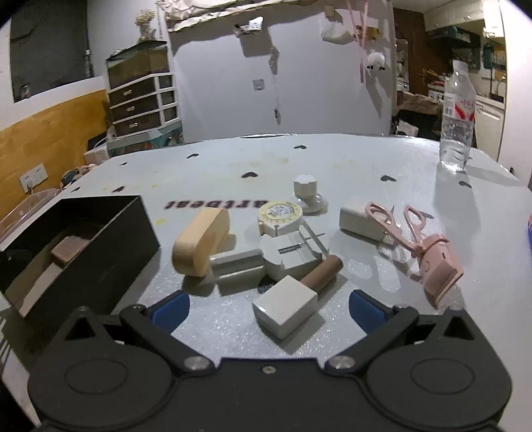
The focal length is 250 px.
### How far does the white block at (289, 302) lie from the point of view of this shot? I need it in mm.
167 millimetres

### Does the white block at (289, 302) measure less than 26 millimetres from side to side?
no

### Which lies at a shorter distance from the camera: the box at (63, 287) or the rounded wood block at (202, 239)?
the box

